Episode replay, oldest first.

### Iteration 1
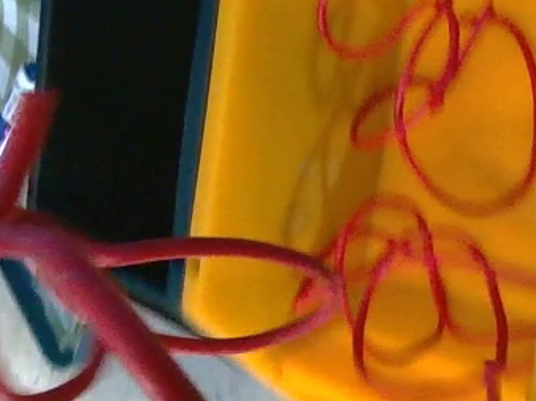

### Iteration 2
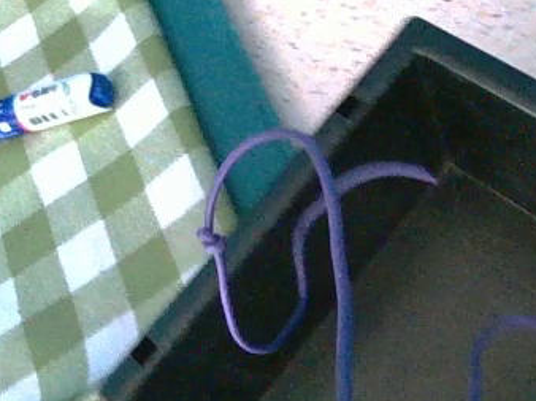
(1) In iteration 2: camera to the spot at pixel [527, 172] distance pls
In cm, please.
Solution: approx. 19.0 cm

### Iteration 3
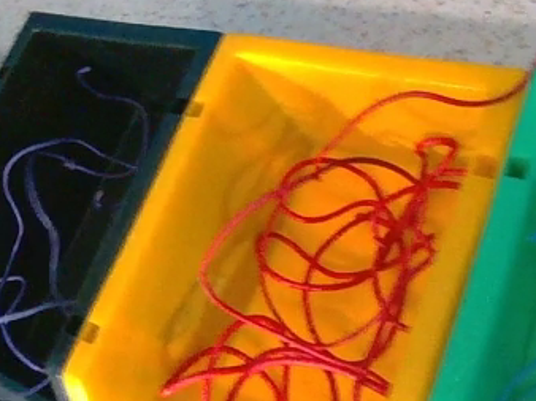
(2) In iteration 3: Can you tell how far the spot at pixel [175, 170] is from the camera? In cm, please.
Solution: approx. 23.3 cm
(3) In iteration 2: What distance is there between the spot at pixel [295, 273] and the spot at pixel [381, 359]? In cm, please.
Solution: approx. 5.3 cm
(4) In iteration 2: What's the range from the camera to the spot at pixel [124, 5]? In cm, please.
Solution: approx. 32.4 cm
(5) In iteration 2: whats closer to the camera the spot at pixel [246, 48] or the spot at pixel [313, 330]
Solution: the spot at pixel [313, 330]
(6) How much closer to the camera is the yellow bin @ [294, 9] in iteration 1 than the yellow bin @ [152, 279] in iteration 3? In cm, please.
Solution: 4.3 cm
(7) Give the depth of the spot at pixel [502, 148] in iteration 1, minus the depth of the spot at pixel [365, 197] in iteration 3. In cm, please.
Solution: -8.0 cm
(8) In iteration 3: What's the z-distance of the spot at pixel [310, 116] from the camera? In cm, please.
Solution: approx. 26.5 cm
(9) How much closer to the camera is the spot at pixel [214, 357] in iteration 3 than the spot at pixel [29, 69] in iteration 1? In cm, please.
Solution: 17.4 cm
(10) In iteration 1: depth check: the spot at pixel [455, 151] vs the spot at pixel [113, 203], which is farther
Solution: the spot at pixel [113, 203]
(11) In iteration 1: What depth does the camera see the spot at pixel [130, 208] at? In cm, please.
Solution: approx. 30.7 cm
